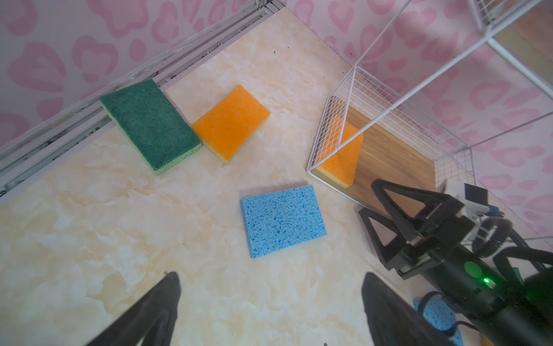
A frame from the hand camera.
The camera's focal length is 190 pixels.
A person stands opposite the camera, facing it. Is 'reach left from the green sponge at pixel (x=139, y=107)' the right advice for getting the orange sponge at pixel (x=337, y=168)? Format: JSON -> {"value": "yes"}
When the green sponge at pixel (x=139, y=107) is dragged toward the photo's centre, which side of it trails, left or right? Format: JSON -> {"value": "left"}
